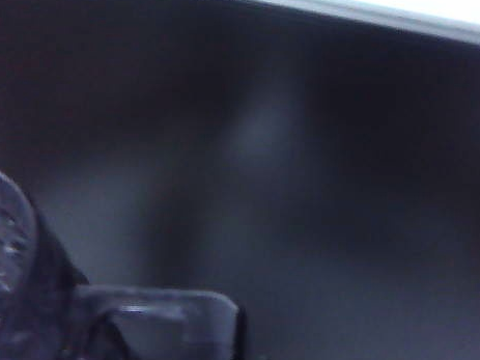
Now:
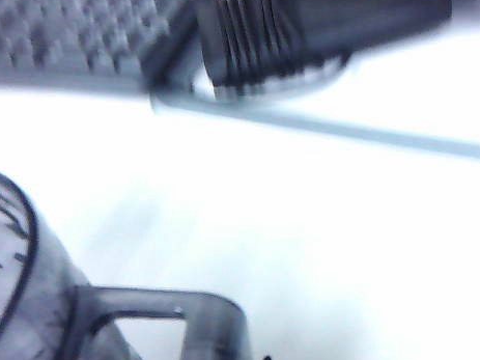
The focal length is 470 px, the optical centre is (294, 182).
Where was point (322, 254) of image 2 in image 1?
out of view
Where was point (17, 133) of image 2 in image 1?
out of view
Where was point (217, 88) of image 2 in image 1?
out of view
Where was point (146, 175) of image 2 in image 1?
out of view
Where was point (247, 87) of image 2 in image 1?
out of view
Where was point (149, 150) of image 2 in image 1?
out of view
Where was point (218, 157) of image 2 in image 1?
out of view
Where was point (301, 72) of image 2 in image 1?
out of view
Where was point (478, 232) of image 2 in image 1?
out of view
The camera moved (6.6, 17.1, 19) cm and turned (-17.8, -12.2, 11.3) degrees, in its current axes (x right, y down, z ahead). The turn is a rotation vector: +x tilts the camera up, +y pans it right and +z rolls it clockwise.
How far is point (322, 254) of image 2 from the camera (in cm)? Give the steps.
In image 1: out of view, so can't triangulate
Depth by eye ≈ 21.5 cm
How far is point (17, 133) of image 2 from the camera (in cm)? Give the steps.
In image 1: out of view, so can't triangulate
Depth by eye ≈ 30.8 cm
